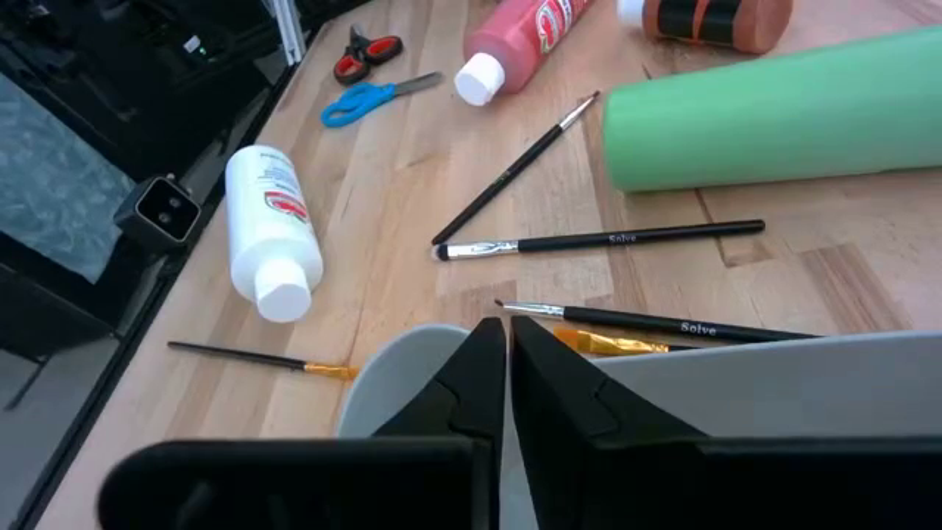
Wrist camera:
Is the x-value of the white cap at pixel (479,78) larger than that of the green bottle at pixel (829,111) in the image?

No.

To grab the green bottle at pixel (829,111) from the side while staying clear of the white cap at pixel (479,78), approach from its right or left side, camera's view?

Right.

